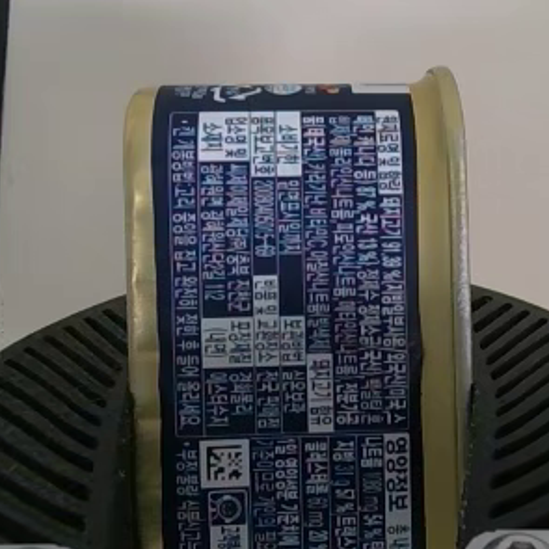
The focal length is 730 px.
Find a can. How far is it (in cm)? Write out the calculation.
Location: (300, 354)
Edge pixels: (130, 372), (469, 361)
Apparent size = sqrt((469 - 130)^2 + (372 - 361)^2) = 339 px
Actual size: about 4.3 cm
Depth = focal length * actual size / apparent size = 730 * 4.3 / 339 = 9.3 cm
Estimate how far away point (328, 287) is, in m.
0.094
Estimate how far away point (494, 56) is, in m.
0.241
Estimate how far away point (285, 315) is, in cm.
9.3
